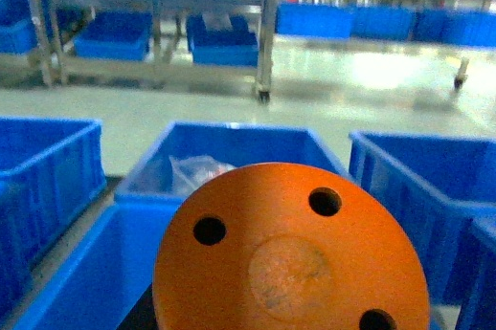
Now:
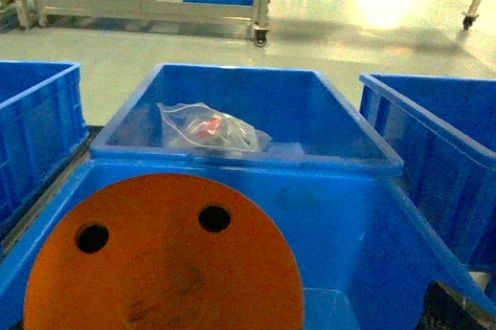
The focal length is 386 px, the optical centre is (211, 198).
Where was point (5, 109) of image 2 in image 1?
[42, 160]
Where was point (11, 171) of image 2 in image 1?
[41, 213]
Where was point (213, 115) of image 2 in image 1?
[217, 166]
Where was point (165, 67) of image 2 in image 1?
[177, 124]
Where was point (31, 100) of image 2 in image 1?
[61, 153]
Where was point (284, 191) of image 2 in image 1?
hidden
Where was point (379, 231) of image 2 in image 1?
hidden
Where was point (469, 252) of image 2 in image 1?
[442, 289]
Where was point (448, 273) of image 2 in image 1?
hidden
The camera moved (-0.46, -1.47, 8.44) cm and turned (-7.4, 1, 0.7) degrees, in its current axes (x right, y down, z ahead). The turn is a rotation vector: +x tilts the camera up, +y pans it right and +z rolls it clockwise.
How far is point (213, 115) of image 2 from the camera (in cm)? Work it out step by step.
Match in image 1: (217, 166)
Lens distortion: small
Corrected for the turn = (217, 166) rotated by (7.4, -1, -0.7) degrees = (210, 115)
Shift in x = 210 - 213 = -3 px, too small to triangulate
Depth by eye ≈ 66.5 cm
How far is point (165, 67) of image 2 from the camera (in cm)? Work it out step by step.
Match in image 1: (177, 124)
Lens distortion: small
Corrected for the turn = (177, 124) rotated by (7.4, -1, -0.7) degrees = (168, 71)
Shift in y = 71 - 67 = 4 px, too small to triangulate
Depth by eye ≈ 80.6 cm
